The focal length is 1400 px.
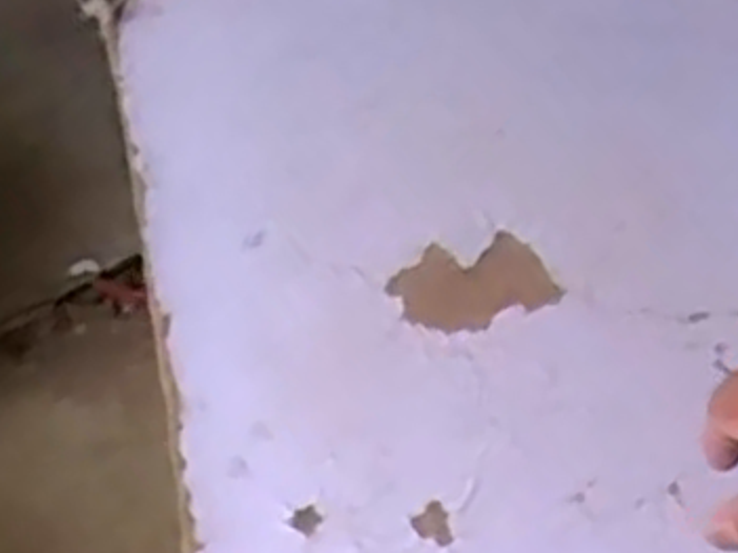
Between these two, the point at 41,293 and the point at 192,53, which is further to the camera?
the point at 41,293

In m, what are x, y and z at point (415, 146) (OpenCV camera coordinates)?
(0.023, -0.063, 0.684)

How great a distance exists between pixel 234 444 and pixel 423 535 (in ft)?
0.302

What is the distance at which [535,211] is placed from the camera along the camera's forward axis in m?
0.654

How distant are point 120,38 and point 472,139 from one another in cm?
17.9

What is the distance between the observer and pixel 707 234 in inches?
25.15

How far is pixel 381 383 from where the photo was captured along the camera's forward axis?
2.041 ft

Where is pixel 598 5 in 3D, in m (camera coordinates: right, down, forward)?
(0.114, -0.135, 0.700)

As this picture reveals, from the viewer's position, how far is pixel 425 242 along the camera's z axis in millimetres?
657

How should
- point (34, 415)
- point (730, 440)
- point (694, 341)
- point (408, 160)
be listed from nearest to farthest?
1. point (730, 440)
2. point (694, 341)
3. point (408, 160)
4. point (34, 415)

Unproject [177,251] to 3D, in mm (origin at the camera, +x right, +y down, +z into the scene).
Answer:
(-86, -11, 662)

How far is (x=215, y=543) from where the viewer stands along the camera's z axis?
591 millimetres

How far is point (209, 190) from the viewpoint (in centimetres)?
67.8

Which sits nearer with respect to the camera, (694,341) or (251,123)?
(694,341)

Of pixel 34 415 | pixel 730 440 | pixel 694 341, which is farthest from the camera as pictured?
pixel 34 415

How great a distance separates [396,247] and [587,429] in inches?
4.97

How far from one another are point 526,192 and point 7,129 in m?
0.479

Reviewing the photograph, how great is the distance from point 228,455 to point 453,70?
8.85 inches

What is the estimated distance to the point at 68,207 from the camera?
0.978 m

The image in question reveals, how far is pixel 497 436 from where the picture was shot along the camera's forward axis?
1.976 ft

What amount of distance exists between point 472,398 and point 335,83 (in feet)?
0.607

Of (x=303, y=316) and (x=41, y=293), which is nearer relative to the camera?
(x=303, y=316)

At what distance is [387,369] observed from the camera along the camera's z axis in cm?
62.5
